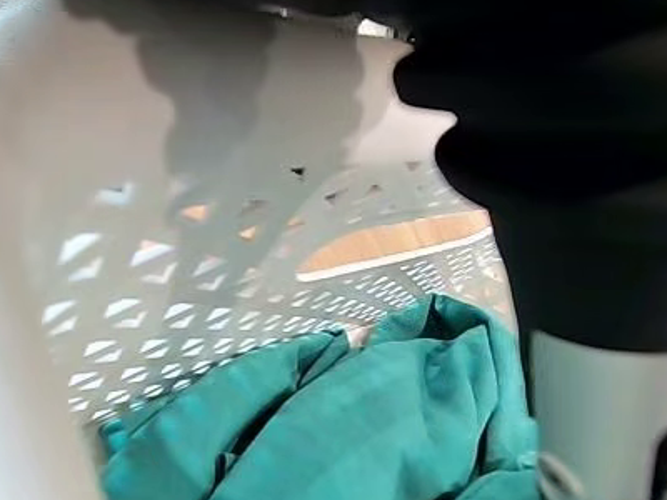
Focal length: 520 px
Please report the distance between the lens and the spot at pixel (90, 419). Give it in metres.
Roughly 0.144 m
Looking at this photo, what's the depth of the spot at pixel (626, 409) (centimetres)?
Roughly 6.6 cm
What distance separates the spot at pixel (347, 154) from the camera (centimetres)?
Roughly 11.8 cm
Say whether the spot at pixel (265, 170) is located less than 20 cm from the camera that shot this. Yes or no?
Yes
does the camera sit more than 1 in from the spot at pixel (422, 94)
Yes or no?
Yes
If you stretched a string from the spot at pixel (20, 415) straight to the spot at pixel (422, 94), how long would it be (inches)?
Roughly 2.2 in
